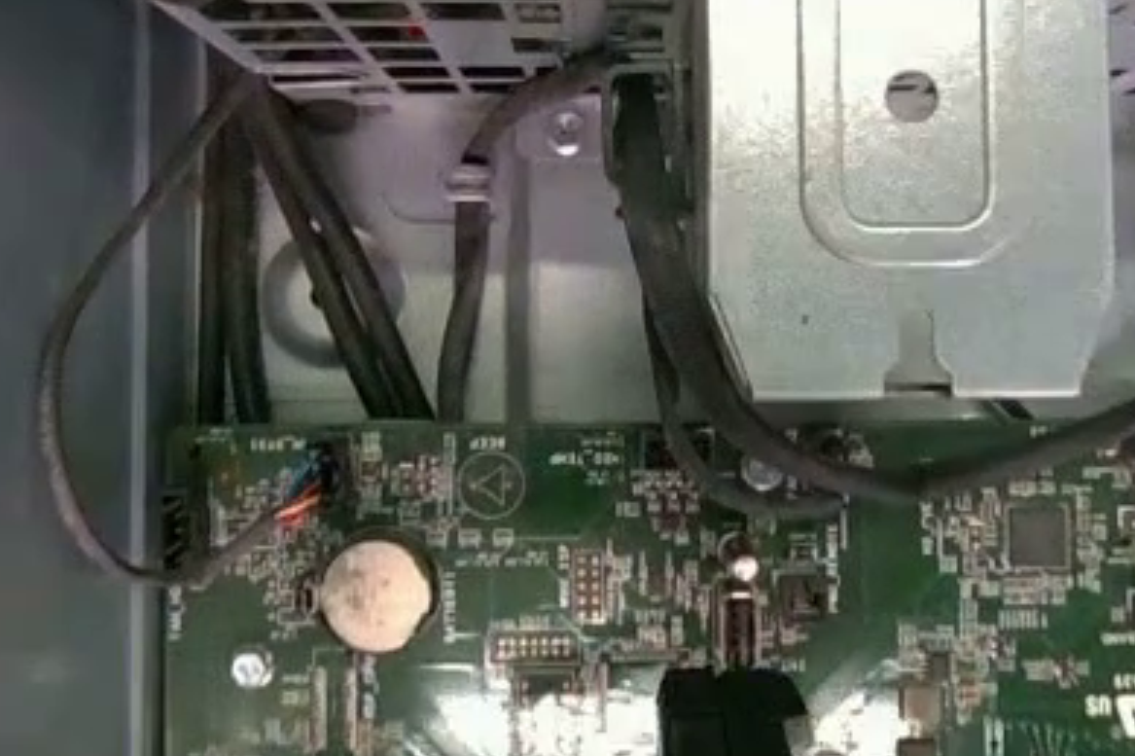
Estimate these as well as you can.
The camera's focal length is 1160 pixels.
In a nearest-first ordering of the metal drive cage located at (903,59) and the coin battery located at (369,591) by distance from the camera, would placing the coin battery located at (369,591) first be correct or wrong?
wrong

If the image were mistakenly rotated 180 degrees, which side of centre would the coin battery located at (369,591) land on, left or right?
right

If you stood where the camera is, facing the same way, which way, right or left, would you turn your head to look straight at the metal drive cage located at (903,59)?
right

Is it wrong to say that the coin battery located at (369,591) sits left of the metal drive cage located at (903,59) from the camera's point of view?
no

If you set aside whichever of the coin battery located at (369,591) and the metal drive cage located at (903,59) is farther from the camera, is the coin battery located at (369,591) what remains?
no

